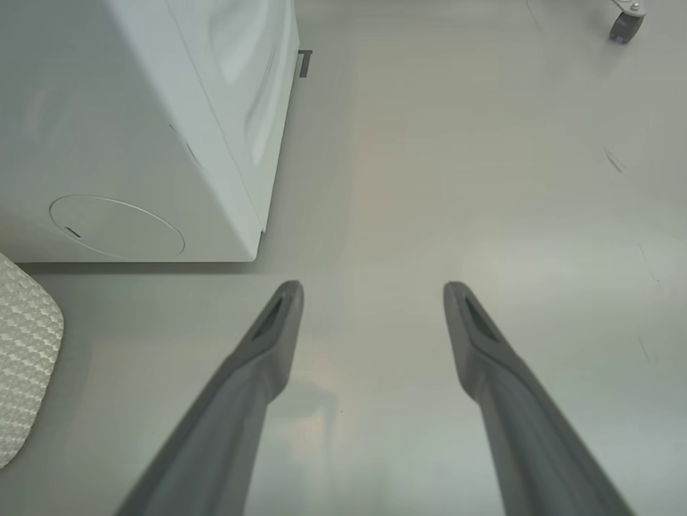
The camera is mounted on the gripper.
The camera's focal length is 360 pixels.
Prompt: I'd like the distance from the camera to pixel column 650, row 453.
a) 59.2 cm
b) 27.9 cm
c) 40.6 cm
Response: b)

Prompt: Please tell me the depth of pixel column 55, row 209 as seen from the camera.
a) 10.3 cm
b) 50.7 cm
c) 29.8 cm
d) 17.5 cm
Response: c)

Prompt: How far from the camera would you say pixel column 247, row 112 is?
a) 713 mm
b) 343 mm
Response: b)

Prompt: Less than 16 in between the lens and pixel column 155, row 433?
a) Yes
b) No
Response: a)

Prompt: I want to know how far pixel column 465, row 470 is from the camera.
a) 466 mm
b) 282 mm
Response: b)

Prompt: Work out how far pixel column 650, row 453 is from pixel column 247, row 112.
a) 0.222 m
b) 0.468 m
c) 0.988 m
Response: b)

